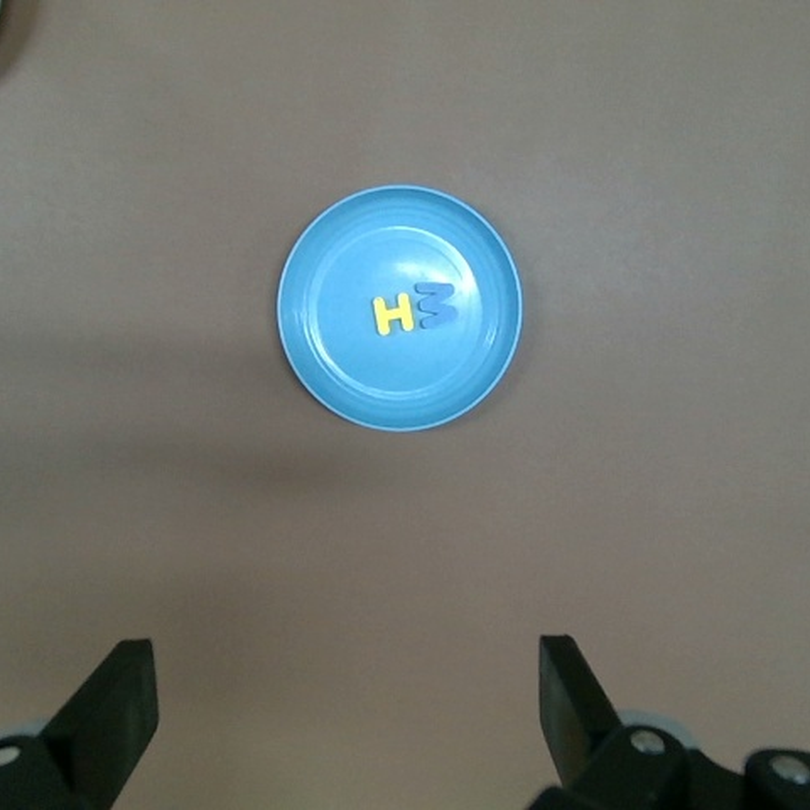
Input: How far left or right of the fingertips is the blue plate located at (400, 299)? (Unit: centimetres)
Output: 2.2 to the right
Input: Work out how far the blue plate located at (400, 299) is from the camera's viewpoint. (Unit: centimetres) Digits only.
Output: 54.3
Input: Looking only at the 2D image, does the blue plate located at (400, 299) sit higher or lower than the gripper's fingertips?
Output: higher
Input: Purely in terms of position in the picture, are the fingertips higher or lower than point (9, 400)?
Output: lower
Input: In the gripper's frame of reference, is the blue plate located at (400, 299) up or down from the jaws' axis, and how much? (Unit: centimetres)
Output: 10.5 up
